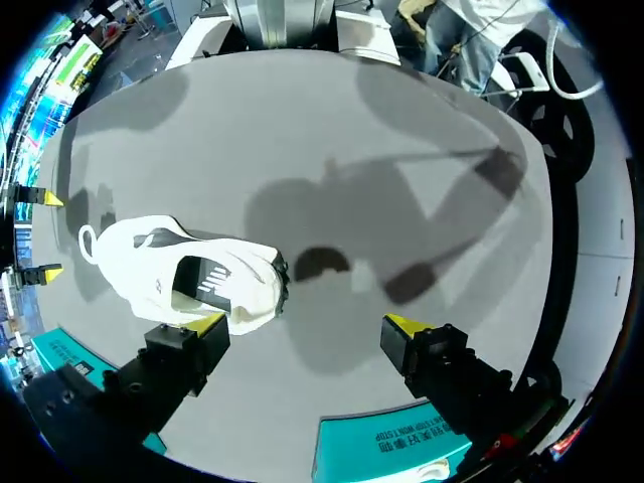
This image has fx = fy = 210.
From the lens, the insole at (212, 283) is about 213 millimetres away.
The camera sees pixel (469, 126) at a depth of 273 millimetres.
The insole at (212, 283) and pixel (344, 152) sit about 226 millimetres from each other.
